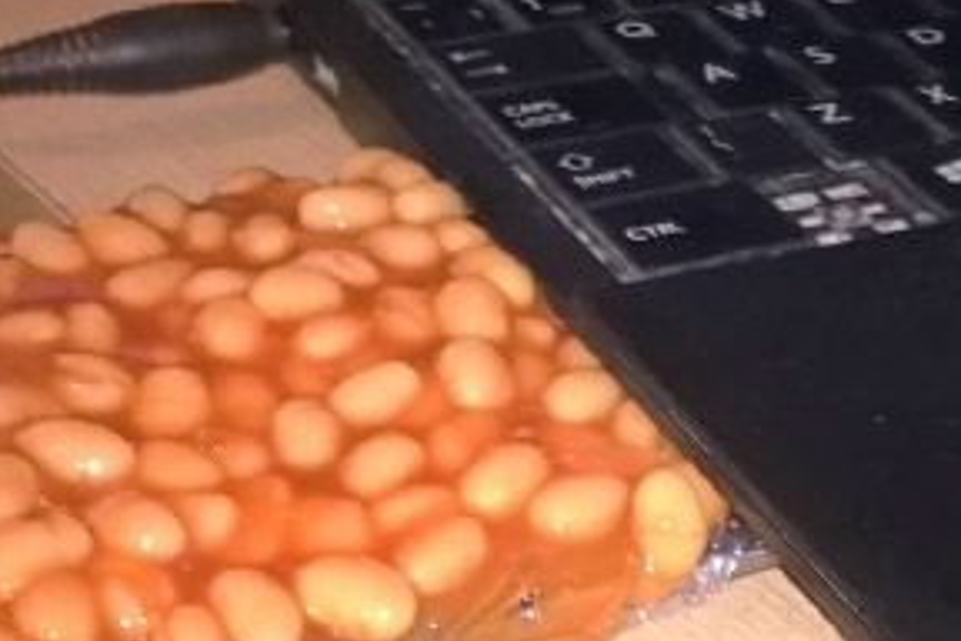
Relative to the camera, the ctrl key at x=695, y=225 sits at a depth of 39 centimetres.
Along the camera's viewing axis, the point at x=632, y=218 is 39 centimetres out.
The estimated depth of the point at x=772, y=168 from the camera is 40 centimetres.
